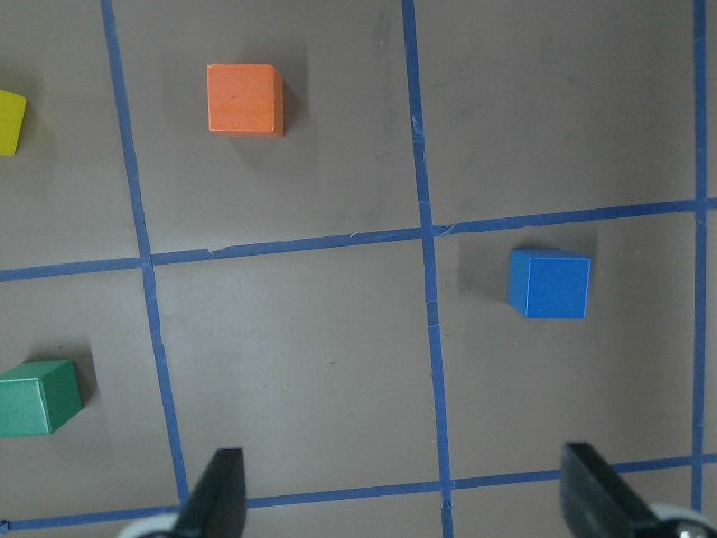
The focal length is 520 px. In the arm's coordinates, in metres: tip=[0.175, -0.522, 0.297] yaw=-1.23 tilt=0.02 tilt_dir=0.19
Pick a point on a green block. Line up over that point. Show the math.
Green block: pixel (38, 391)
Spot straight below the gripper: (374, 302)
Gap right in the picture ≈ -0.274 m
Gap up in the picture ≈ -0.061 m
Picture right, in the arm's axes = (cos(yaw), sin(yaw)) = (cos(-1.23), sin(-1.23)) = (0.334, -0.942)
Picture up, in the arm's axes = (-sin(yaw), cos(yaw)) = (0.942, 0.334)
Move = gap right × picture right + gap up × picture up = -0.274 × (0.334, -0.942) + (-0.061) × (0.942, 0.334) = (-0.149, 0.238) m
New position = tip + move = (0.175, -0.522) + (-0.149, 0.238) = (0.026, -0.284) m
Length of the move = √((-0.149)² + 0.238²) = 0.281 m
Already lined up (within 0.02 m)? 0.281 ≥ 0.02, so no
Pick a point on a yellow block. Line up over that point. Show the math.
Yellow block: pixel (11, 103)
Spot straight below the gripper: (374, 302)
Gap right in the picture ≈ -0.287 m
Gap up in the picture ≈ 0.171 m
Picture right, in the arm's axes = (cos(yaw), sin(yaw)) = (cos(-1.23), sin(-1.23)) = (0.334, -0.942)
Picture up, in the arm's axes = (-sin(yaw), cos(yaw)) = (0.942, 0.334)
Move = gap right × picture right + gap up × picture up = -0.287 × (0.334, -0.942) + 0.171 × (0.942, 0.334) = (0.065, 0.327) m
New position = tip + move = (0.175, -0.522) + (0.065, 0.327) = (0.240, -0.195) m
Length of the move = √(0.065² + 0.327²) = 0.333 m
Already lined up (within 0.02 m)? 0.333 ≥ 0.02, so no
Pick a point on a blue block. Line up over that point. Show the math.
Blue block: pixel (549, 283)
Spot straight below the gripper: (374, 302)
Gap right in the picture ≈ 0.135 m
Gap up in the picture ≈ 0.021 m
Picture right, in the arm's axes = (cos(yaw), sin(yaw)) = (cos(-1.23), sin(-1.23)) = (0.334, -0.942)
Picture up, in the arm's axes = (-sin(yaw), cos(yaw)) = (0.942, 0.334)
Move = gap right × picture right + gap up × picture up = 0.135 × (0.334, -0.942) + 0.021 × (0.942, 0.334) = (0.065, -0.120) m
New position = tip + move = (0.175, -0.522) + (0.065, -0.120) = (0.240, -0.642) m
Length of the move = √(0.065² + (-0.120)²) = 0.136 m
Already lined up (within 0.02 m)? 0.136 ≥ 0.02, so no
